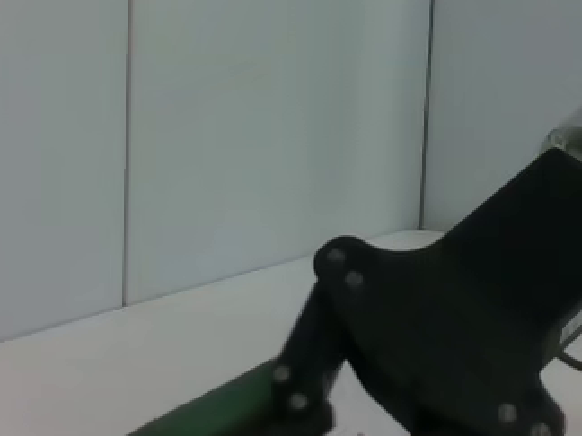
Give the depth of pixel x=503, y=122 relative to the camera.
approx. 94 cm
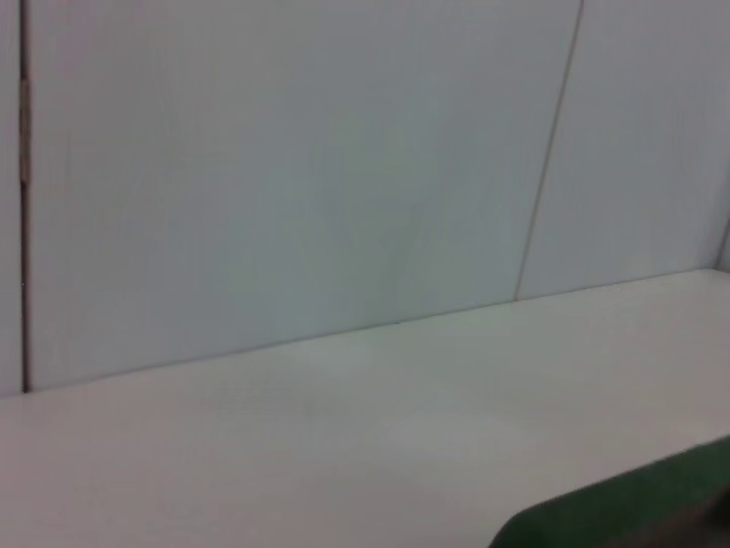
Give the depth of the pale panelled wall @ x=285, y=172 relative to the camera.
approx. 40 cm
